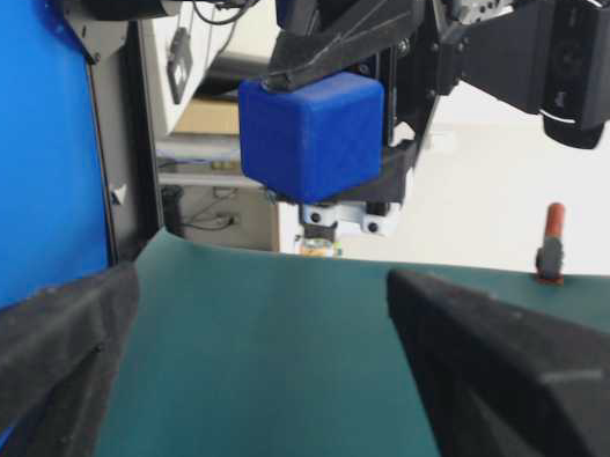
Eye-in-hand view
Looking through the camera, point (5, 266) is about 62 cm away.
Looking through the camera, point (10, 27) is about 60 cm away.
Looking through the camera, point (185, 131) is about 266 cm away.
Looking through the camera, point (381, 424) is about 71 cm away.
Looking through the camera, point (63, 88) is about 70 cm away.
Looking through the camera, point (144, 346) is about 79 cm away.
